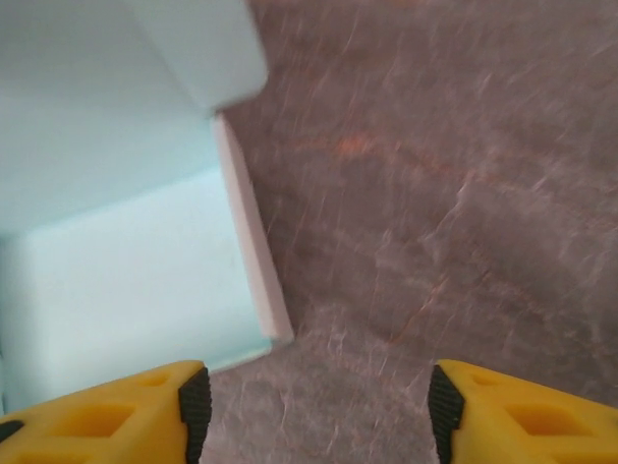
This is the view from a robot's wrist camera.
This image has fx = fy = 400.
Seen from the camera, the point at (563,129) lies at a depth of 0.199 metres.
The z-distance from the camera to the point at (266,240) is 0.200 metres.
Measured from the camera, the point at (535,250) is 0.186 metres away.
The nearer to the camera, of the point at (436,294) and the point at (436,30), is the point at (436,294).
